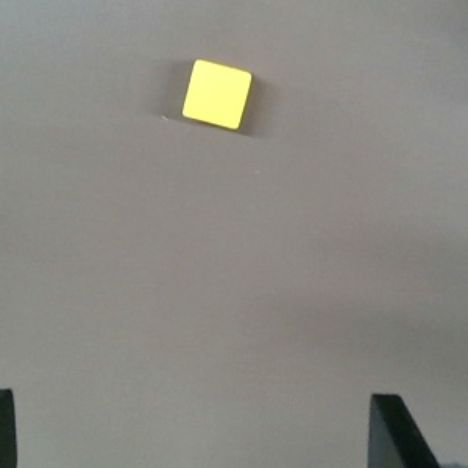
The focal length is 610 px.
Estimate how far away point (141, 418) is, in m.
0.640
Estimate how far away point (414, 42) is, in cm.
55.2
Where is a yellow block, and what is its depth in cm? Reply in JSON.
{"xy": [219, 86], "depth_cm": 51.5}
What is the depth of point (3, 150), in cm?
57.8
